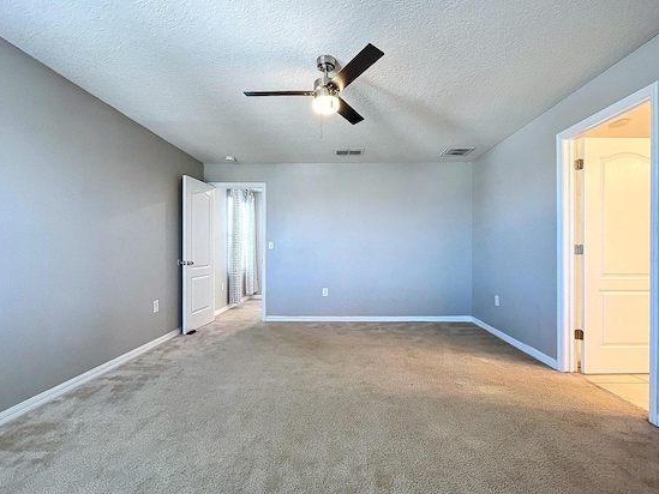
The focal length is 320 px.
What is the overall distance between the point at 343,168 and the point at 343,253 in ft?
4.08

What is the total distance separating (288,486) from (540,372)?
234 cm

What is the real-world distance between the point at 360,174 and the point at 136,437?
12.8 ft

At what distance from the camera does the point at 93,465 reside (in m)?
1.57

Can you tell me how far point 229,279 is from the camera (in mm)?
6104

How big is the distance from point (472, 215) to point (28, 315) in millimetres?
4783

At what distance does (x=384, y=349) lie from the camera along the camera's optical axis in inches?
132

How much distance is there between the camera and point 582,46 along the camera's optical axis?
1.91 metres

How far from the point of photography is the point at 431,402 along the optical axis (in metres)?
2.16

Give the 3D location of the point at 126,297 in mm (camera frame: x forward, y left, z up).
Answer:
(3139, 1924, -489)

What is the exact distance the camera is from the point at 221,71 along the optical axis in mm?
2242

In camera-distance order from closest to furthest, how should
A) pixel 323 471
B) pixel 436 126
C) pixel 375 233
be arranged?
pixel 323 471, pixel 436 126, pixel 375 233

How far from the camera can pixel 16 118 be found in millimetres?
2087

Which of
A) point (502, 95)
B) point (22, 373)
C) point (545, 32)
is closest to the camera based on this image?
point (545, 32)

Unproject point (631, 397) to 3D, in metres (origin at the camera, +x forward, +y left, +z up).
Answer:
(2.20, -2.15, -1.07)

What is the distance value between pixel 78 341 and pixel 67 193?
44.7 inches

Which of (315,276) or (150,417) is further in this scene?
(315,276)

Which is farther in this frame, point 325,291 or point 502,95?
point 325,291

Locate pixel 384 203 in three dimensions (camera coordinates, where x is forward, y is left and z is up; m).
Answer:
(4.69, -0.82, 0.64)

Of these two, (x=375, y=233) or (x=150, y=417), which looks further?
(x=375, y=233)

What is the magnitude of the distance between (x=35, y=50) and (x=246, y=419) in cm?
265

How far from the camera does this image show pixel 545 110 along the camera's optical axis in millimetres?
2835

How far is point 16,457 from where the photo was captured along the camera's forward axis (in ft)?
5.40
